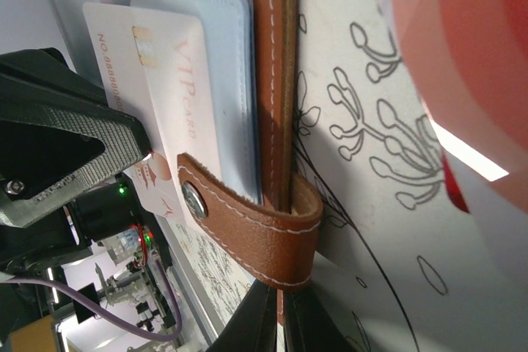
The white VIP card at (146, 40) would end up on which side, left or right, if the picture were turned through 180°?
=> right
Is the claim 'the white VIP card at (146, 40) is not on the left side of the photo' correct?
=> no
